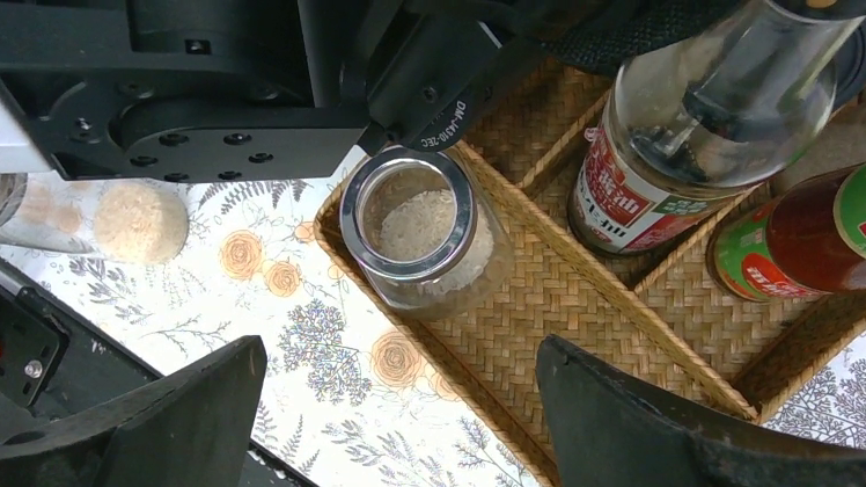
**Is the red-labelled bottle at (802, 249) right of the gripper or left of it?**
The answer is right.

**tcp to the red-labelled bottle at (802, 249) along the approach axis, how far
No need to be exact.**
The red-labelled bottle at (802, 249) is 62 mm ahead.

